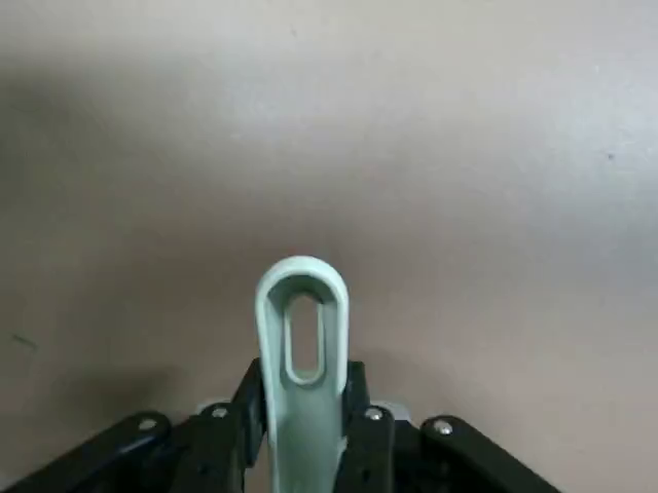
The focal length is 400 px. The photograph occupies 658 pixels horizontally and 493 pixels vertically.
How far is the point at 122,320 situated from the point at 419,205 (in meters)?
0.20

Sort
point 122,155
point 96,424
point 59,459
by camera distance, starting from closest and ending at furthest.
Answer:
1. point 59,459
2. point 96,424
3. point 122,155

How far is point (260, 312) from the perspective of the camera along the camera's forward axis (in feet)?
0.41

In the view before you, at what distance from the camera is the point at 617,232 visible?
0.26 meters

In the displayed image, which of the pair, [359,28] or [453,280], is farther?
[359,28]

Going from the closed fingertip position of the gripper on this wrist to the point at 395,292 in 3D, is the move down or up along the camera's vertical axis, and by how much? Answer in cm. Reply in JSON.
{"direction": "up", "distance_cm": 2.6}

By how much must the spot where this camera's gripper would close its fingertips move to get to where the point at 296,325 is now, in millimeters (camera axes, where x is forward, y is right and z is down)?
(89, -13, -6)

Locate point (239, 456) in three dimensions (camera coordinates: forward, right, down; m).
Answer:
(0.107, -0.025, 0.055)

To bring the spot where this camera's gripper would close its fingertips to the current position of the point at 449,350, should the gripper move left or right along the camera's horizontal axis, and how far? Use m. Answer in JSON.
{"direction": "right", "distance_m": 0.082}

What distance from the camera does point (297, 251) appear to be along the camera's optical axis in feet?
0.83

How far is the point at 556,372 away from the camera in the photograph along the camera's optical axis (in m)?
0.24

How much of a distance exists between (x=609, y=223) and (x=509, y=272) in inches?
2.94

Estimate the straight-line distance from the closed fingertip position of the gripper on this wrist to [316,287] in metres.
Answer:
0.05

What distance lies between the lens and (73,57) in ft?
0.88

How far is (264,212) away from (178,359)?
10.6 cm

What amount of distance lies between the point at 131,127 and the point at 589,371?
0.33 m

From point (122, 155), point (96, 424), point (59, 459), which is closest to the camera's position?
point (59, 459)

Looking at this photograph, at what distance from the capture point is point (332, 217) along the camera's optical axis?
256 mm

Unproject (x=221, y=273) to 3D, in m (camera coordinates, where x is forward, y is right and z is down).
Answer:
(0.251, -0.069, 0.014)

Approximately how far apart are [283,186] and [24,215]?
168mm

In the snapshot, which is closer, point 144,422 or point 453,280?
point 144,422

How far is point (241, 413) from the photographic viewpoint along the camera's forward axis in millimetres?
113

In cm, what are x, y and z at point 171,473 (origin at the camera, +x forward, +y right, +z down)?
(7.7, -3.1, 4.3)

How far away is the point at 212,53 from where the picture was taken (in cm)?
27.0

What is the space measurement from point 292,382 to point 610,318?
21.9 centimetres

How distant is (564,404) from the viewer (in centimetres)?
24.2
